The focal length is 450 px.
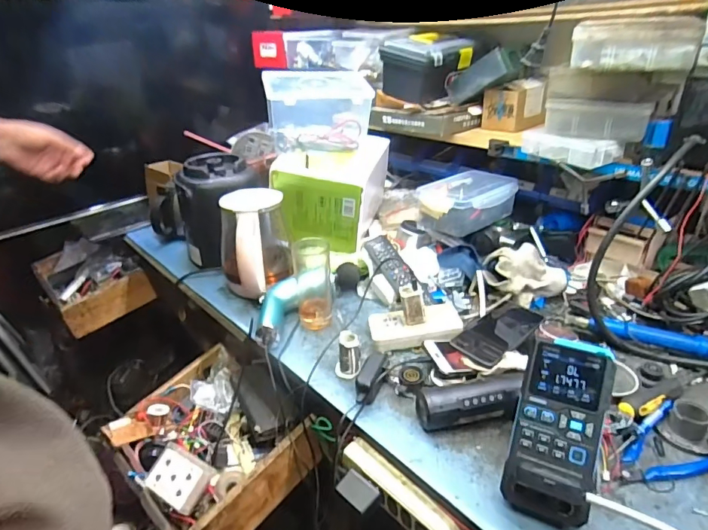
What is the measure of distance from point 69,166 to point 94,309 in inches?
18.19

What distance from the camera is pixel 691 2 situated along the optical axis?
0.71 m

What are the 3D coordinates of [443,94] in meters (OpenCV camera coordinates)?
(0.207, -0.396, 1.046)

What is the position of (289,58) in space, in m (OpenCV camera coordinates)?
(-0.191, -0.614, 1.338)

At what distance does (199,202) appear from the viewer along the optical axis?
0.93 metres

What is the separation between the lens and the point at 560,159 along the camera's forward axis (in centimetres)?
78.3

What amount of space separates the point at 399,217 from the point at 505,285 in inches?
12.20

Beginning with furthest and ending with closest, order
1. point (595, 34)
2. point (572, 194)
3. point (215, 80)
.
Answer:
point (215, 80) → point (572, 194) → point (595, 34)

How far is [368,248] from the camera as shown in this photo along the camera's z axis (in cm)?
87.5

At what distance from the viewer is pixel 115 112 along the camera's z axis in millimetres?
1615

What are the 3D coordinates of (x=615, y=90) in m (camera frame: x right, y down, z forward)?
(0.411, -0.274, 0.708)

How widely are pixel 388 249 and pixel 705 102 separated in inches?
21.12

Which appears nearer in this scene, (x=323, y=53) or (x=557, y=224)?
(x=557, y=224)

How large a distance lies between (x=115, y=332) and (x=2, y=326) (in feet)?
1.06

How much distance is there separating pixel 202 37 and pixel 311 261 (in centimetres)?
132.4

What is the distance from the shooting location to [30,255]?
1.61 meters

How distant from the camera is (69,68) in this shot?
72.68 inches

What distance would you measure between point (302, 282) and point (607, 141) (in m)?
0.56

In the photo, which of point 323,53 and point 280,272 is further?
point 323,53

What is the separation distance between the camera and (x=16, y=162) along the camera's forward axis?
0.79 meters

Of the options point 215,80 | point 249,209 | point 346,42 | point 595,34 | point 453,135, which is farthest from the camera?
point 215,80

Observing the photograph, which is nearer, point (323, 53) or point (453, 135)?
point (453, 135)

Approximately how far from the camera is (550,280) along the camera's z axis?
0.81 m
